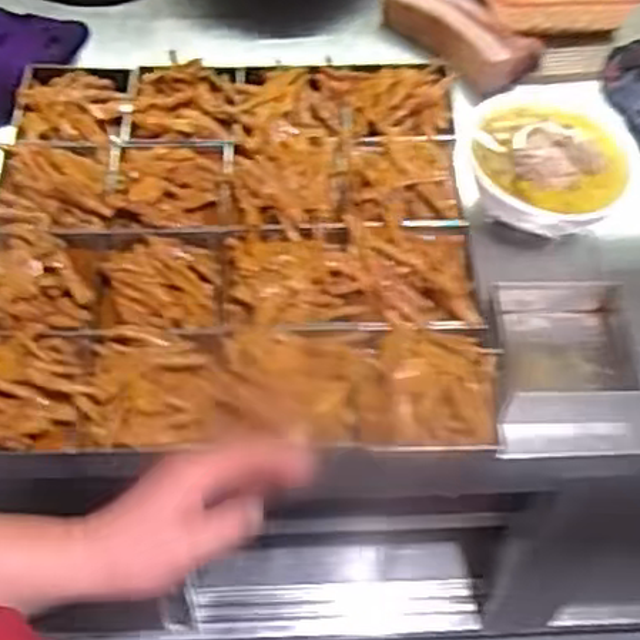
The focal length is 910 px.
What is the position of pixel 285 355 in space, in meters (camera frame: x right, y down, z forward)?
(-0.031, 0.032, 0.817)

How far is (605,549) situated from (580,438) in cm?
58.4

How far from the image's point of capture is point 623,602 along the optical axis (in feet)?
4.493

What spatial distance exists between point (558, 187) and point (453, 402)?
27.2cm

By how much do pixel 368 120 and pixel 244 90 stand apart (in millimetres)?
150

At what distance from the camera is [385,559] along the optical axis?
1400 mm

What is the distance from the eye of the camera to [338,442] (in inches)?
31.56

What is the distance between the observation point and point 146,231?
36.51 inches

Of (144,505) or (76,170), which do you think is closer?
(144,505)

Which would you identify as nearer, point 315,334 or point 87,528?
point 87,528

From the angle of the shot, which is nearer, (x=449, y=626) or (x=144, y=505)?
(x=144, y=505)

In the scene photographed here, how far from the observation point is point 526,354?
91.3 centimetres

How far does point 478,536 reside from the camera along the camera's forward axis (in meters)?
1.412

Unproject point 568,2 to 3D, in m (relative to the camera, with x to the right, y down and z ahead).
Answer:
(0.309, -0.397, 1.130)

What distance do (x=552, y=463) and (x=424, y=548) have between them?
23.69 inches

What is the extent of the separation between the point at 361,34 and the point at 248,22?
155 mm

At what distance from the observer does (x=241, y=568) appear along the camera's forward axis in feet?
4.621

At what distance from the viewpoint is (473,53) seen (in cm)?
109.9

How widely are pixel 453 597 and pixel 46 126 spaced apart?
2.975 ft

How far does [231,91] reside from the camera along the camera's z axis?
40.21 inches

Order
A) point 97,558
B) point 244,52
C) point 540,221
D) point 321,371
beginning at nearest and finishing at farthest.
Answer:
point 97,558 → point 321,371 → point 540,221 → point 244,52

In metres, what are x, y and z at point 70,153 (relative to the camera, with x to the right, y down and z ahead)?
(-0.272, -0.182, 0.981)

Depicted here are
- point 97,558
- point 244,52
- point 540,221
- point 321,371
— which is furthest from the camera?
point 244,52
